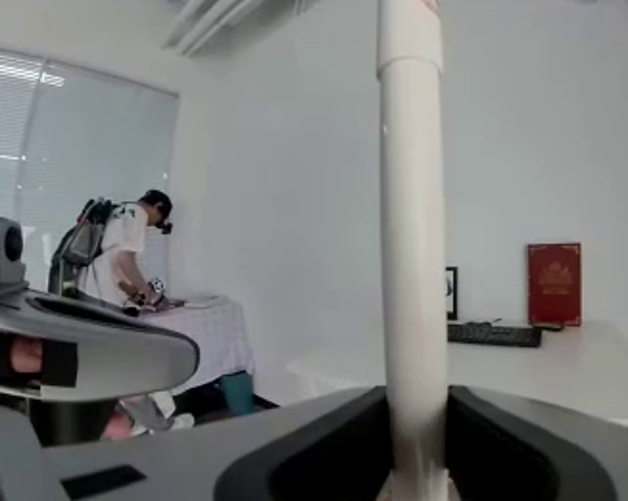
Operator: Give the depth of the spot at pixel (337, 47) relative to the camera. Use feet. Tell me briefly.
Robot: The spot at pixel (337, 47) sits about 4.6 feet away.
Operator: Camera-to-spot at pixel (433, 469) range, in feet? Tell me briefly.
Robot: The camera is 0.3 feet from the spot at pixel (433, 469).
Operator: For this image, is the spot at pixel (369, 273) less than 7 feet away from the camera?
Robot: Yes
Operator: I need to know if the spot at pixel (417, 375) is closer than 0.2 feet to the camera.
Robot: No
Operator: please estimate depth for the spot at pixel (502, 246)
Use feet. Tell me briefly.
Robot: Approximately 2.8 feet.
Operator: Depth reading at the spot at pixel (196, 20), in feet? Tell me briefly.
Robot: Looks like 6.4 feet.
